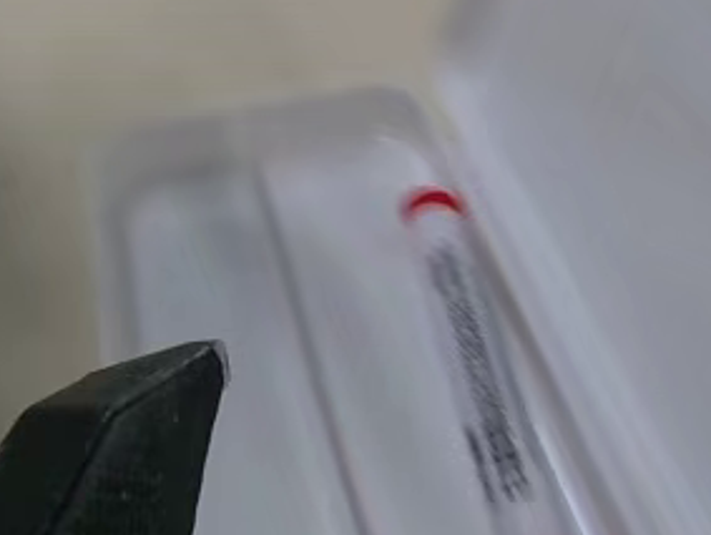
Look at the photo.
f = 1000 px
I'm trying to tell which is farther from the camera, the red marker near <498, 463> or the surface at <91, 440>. The red marker near <498, 463>, it's more distant.
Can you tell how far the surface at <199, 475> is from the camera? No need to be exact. Maybe 10 centimetres.
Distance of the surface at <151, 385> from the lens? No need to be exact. Its depth is about 9 centimetres.
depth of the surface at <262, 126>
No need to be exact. That's 27 centimetres.
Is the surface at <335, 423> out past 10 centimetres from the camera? Yes
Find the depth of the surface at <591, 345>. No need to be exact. Around 20 centimetres.
